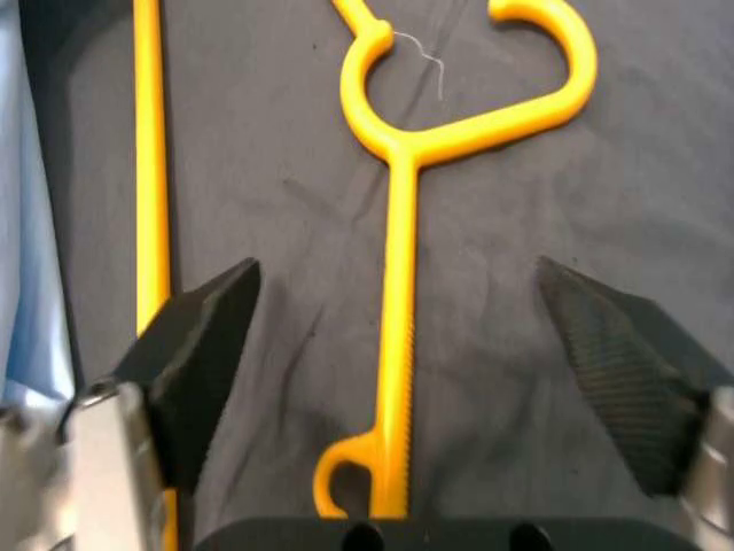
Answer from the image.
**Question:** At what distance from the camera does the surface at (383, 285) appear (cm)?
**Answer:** 14.6 cm

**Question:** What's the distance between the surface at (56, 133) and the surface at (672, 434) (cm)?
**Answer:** 23.2 cm

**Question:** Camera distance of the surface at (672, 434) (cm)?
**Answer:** 7.4 cm

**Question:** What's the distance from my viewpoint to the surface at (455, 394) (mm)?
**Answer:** 137 mm

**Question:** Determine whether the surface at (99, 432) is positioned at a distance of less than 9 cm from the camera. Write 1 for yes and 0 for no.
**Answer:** 1

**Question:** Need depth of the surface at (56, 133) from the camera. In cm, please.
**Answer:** 16.6 cm

